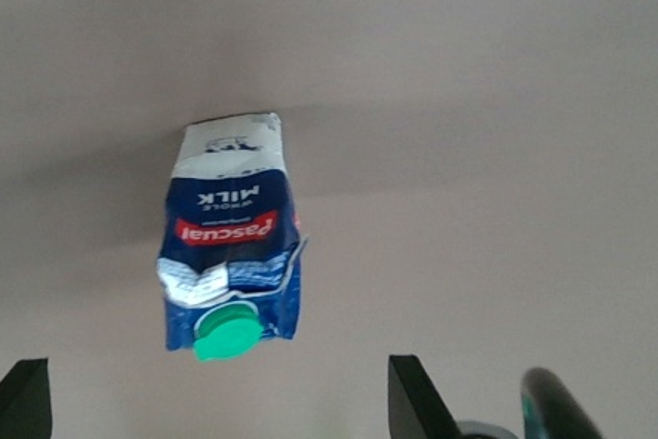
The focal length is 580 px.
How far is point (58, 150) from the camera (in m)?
0.458
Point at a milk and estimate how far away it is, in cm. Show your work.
Position in the image: (231, 243)
Edge pixels: (162, 245), (297, 228)
Size in pixels = sqrt((297 - 162)^2 + (245 - 228)^2) = 136 px
Physical size: about 7.1 cm
Distance = focal length * physical size / size in pixels = 580 * 7.1 / 136 = 30.3 cm
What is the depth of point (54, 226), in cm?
48.6
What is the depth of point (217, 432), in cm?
59.0
